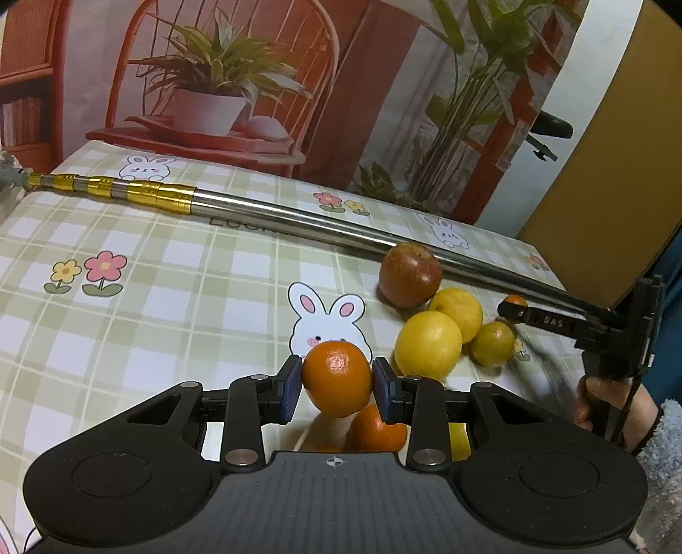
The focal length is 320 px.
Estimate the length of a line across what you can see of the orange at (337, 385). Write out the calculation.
Actual size ≈ 3.7 cm
Edges: (337, 340), (337, 418)
Apparent size = 418 − 340 = 78 px
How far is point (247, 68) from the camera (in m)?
0.447
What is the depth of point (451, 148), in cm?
63.6
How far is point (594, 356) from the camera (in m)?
0.225
